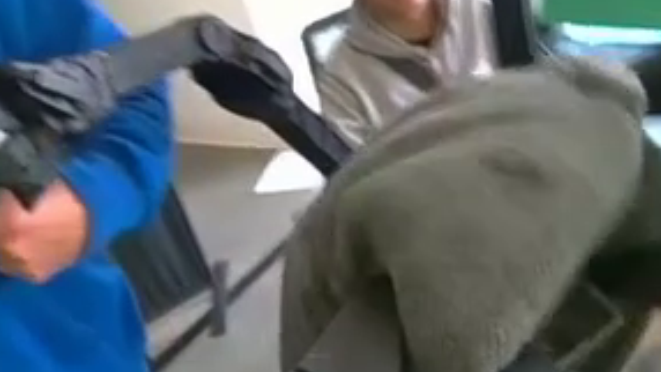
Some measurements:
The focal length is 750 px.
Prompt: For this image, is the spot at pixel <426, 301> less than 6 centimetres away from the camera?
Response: no

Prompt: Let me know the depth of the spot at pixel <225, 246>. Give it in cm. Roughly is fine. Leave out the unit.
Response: 302

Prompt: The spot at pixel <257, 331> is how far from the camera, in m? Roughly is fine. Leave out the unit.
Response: 2.45

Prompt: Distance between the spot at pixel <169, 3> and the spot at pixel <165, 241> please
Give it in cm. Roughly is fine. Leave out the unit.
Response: 104

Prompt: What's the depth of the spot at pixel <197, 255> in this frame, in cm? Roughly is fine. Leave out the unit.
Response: 266

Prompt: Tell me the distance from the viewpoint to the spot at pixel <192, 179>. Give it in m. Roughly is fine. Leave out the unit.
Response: 3.68

